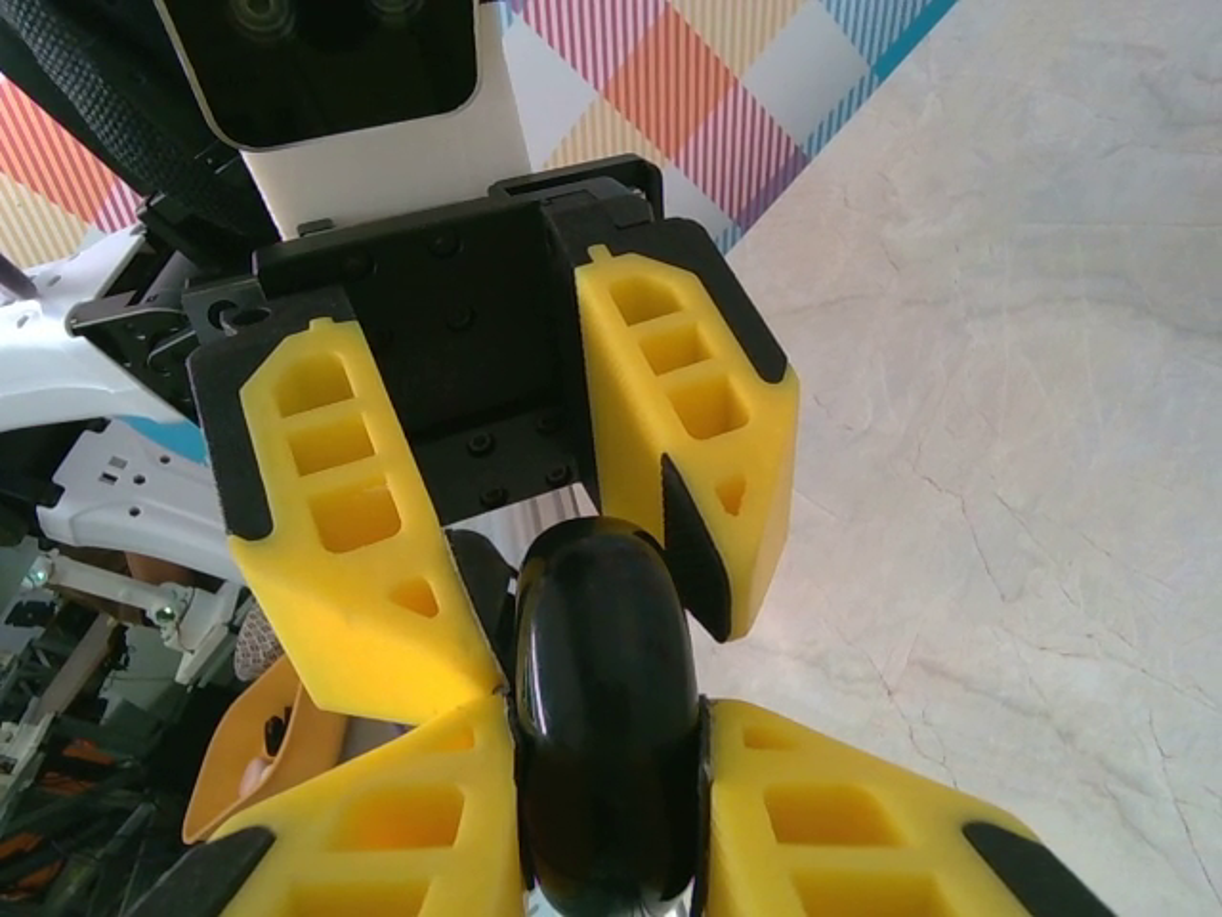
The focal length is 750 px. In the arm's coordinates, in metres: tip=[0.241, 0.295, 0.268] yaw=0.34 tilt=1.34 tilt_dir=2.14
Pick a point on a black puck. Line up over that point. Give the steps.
Black puck: at (602, 633)
Going straight down, the gripper lands at: (614, 744)
Offset right in the image ≈ 0.015 m
Offset up in the image ≈ 0.002 m
Image right, in the arm's axes = (cos(yaw), sin(yaw)) = (cos(0.34), sin(0.34)) = (0.943, 0.333)
Image up, in the arm's axes = (-sin(yaw), cos(yaw)) = (-0.333, 0.943)
Move = offset right * image right + offset up * image up = 0.015 * (0.943, 0.333) + 0.002 * (-0.333, 0.943) = (0.013, 0.007) m
New position = tip + move = (0.241, 0.295) + (0.013, 0.007) = (0.254, 0.302) m
Distance to move = sqrt(0.013^2 + 0.007^2) = 0.015 m
Lined up before the move (within 0.02 m)? 0.015 < 0.02, so yes
